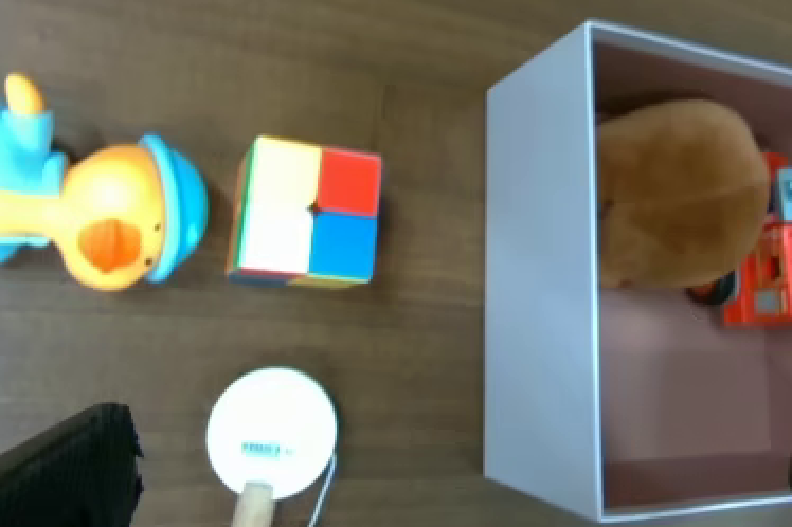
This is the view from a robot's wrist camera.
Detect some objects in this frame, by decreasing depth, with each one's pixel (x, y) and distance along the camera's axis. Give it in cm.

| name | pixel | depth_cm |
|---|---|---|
| brown plush toy | [682, 185] | 30.0 |
| colorful puzzle cube | [306, 214] | 25.8 |

